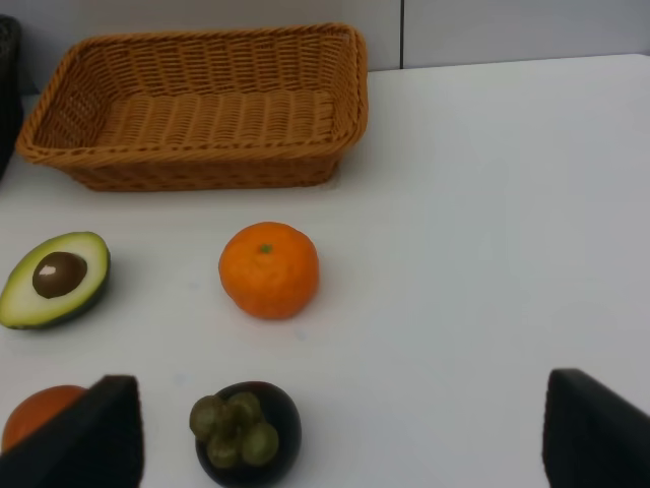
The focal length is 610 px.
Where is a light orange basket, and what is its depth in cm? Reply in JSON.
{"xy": [194, 113], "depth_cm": 65.6}
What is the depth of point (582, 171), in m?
0.54
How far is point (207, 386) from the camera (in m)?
0.43
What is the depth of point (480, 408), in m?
0.40
